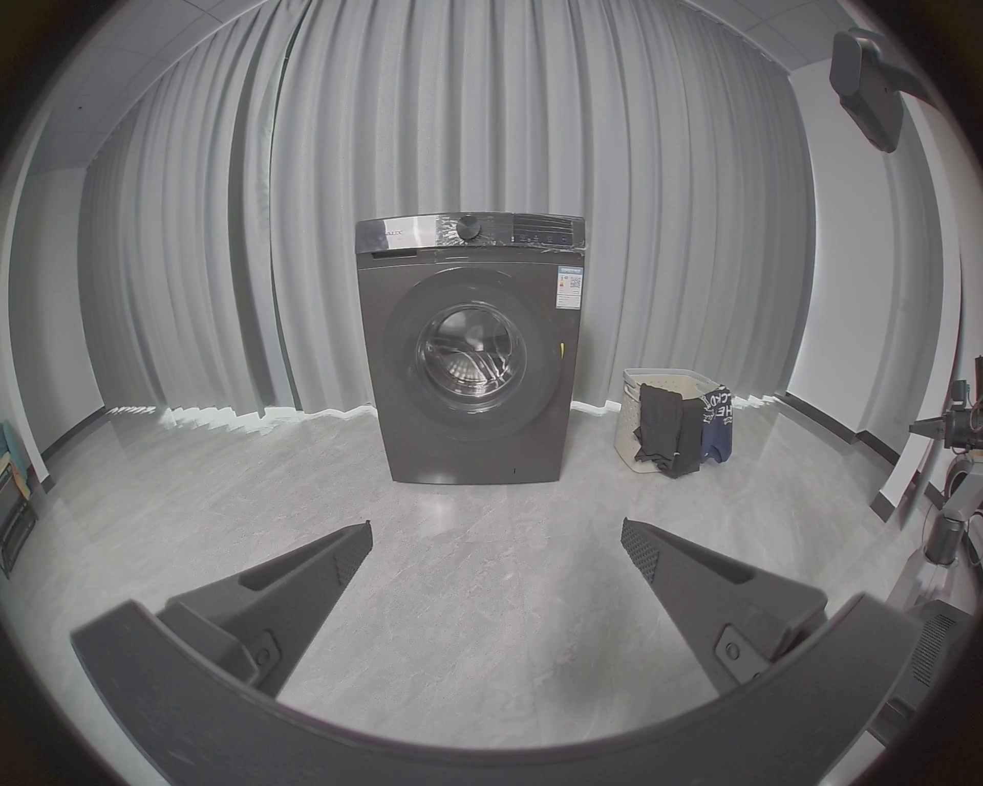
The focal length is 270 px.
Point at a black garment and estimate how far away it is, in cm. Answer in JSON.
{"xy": [660, 421], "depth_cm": 77.9}
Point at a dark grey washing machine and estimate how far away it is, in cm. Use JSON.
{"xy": [469, 299], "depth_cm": 62.9}
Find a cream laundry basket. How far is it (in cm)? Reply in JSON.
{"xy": [687, 383], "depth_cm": 100.7}
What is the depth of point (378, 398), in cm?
75.8
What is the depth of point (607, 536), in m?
0.689
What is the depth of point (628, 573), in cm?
56.8
